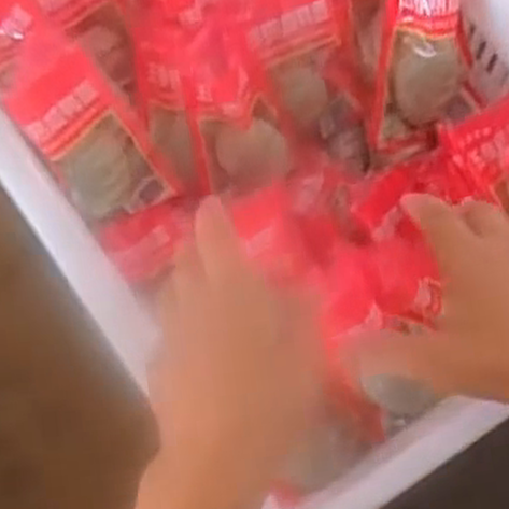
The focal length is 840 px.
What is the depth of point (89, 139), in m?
0.517
